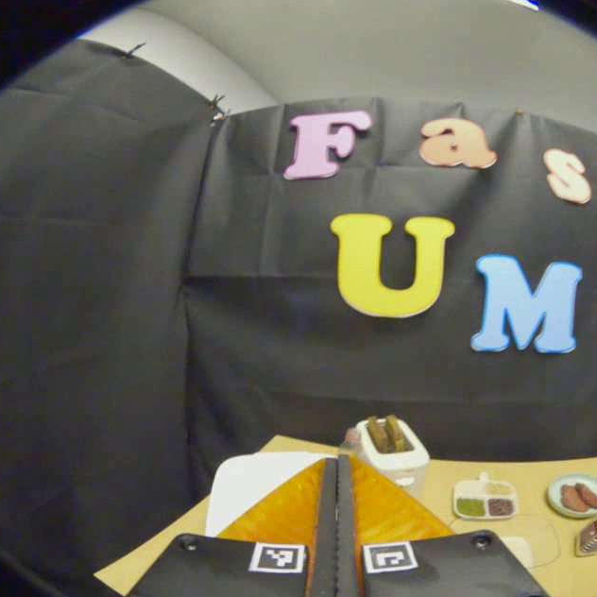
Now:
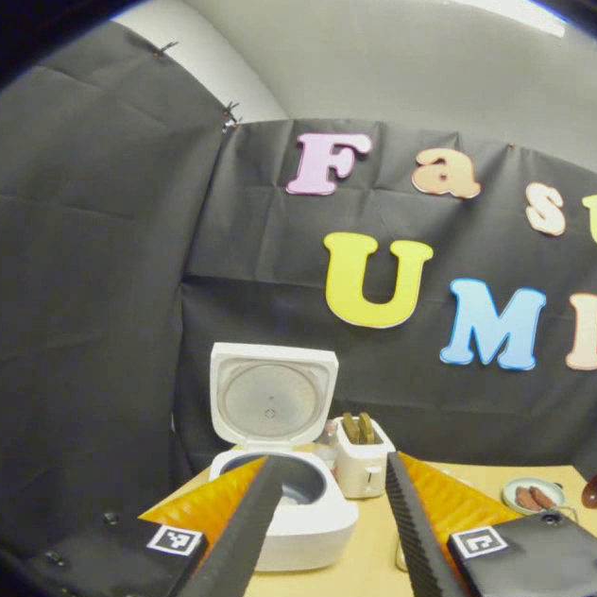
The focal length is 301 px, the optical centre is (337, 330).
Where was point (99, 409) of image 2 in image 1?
[106, 427]
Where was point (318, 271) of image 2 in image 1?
[329, 259]
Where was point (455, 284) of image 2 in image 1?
[482, 262]
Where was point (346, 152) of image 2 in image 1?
[344, 131]
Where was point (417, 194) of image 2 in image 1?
[428, 167]
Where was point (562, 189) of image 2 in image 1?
[581, 155]
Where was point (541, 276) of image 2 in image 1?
[573, 247]
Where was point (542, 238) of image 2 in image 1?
[568, 207]
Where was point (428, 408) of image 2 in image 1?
[463, 403]
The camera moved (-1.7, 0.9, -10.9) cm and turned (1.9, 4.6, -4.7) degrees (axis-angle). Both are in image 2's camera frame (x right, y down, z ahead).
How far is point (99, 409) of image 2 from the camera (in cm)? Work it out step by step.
Match in image 1: (106, 427)
Lens distortion: too large to triangulate
Depth ~ 70.8 cm
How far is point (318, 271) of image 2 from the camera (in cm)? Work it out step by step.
Match in image 1: (329, 259)
Lens distortion: too large to triangulate
Depth ~ 107.3 cm
